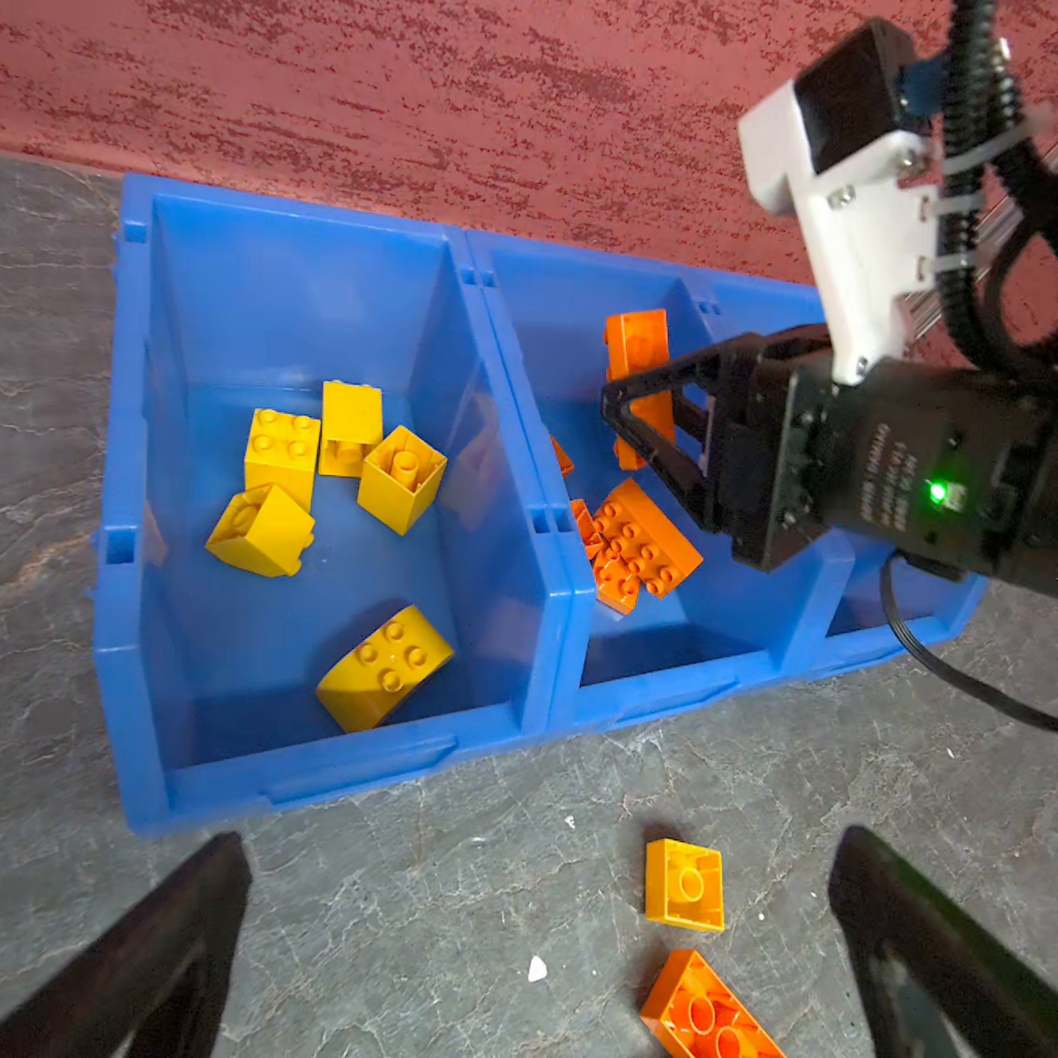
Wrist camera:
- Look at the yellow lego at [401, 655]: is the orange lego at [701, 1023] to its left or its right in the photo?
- Right.
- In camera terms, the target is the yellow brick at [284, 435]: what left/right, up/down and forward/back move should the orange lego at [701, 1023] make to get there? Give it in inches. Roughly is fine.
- Left: 8 in; up: 10 in; forward: 2 in.
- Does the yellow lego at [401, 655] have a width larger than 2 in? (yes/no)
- No.
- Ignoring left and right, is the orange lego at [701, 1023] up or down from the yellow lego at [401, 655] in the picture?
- Down.
